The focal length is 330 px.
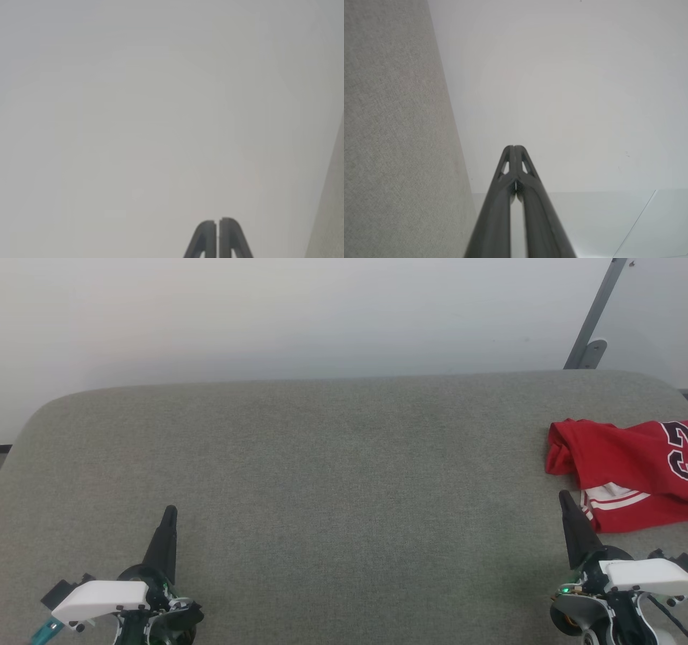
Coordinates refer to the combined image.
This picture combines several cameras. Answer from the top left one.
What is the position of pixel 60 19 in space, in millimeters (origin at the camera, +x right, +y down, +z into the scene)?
(-162, -159, 533)

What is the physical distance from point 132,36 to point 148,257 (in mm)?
435

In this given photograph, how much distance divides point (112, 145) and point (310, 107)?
355 mm

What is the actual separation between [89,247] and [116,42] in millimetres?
413

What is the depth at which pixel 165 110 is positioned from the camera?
1.869 feet

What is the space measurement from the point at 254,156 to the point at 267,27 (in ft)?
0.707

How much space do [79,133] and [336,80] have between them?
1.494 ft

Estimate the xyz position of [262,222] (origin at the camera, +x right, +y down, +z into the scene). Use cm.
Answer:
(17.8, 18.4, 62.7)

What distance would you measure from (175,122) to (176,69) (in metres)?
0.087

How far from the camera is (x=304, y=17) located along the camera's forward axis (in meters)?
0.523

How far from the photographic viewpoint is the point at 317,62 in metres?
0.545

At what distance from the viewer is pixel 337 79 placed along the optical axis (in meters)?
0.551

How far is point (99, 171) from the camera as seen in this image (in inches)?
24.53

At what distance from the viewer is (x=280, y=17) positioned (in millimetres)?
530

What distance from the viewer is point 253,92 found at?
571 mm

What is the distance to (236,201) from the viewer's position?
0.618 meters

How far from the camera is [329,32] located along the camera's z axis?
0.525 m

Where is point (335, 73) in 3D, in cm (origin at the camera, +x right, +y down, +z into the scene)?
(27.4, -9.3, 54.7)
